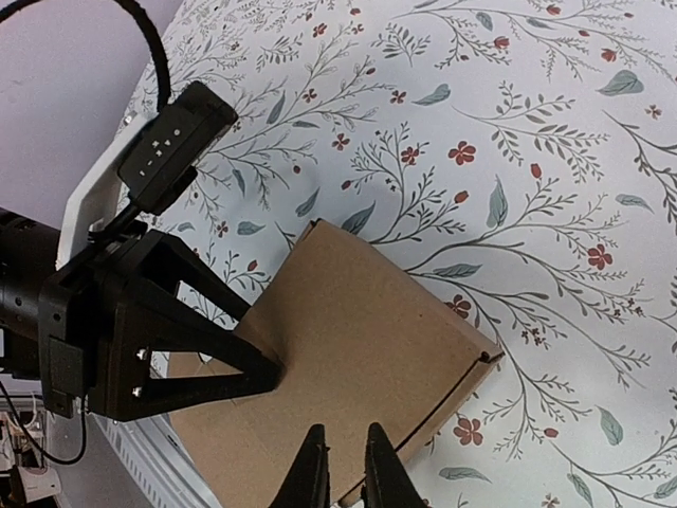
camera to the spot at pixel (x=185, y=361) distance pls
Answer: The depth is 206 mm.
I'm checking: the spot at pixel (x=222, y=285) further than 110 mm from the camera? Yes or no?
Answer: Yes
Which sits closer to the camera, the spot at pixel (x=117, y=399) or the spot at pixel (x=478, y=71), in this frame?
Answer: The spot at pixel (x=117, y=399) is the nearer one.
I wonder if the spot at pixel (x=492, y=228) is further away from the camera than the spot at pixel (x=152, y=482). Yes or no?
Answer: No
